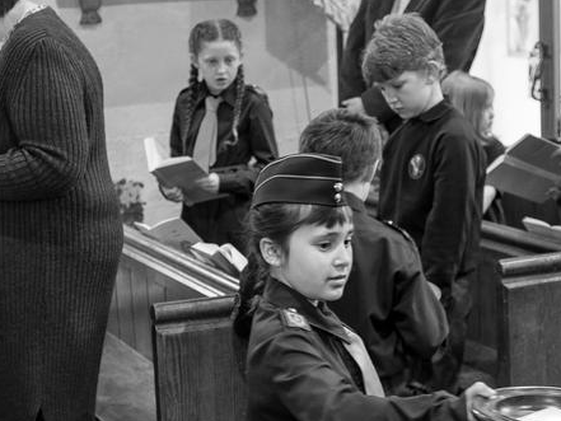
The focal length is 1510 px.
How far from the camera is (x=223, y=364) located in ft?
11.4

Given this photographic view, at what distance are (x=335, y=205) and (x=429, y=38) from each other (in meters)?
1.28

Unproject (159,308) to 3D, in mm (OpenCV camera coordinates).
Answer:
(-271, 221, 3401)

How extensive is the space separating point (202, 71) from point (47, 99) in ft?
4.73

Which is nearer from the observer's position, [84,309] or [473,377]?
[84,309]

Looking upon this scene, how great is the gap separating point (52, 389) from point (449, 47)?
1.97 m

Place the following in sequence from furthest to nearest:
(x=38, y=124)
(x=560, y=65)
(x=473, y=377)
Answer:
(x=560, y=65)
(x=473, y=377)
(x=38, y=124)

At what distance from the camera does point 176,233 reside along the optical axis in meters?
4.71

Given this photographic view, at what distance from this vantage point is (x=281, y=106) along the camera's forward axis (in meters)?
6.26

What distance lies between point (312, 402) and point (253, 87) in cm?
271

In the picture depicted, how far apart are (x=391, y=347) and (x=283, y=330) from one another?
2.07 ft

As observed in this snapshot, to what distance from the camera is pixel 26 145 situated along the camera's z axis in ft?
11.3

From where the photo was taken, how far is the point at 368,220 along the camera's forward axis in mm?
3132

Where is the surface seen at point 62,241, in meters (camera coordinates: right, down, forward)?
(-0.51, 0.07, 3.60)

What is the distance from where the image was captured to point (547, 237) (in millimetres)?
4543

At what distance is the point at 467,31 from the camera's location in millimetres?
4984

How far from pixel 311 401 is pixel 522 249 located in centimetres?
228

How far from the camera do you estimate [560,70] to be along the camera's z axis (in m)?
7.66

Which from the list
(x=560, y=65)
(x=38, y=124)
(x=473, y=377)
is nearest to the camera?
(x=38, y=124)

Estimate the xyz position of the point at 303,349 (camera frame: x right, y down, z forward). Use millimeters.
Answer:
(38, 233, 2528)

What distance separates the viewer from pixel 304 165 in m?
2.71

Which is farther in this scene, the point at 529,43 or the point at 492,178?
the point at 529,43
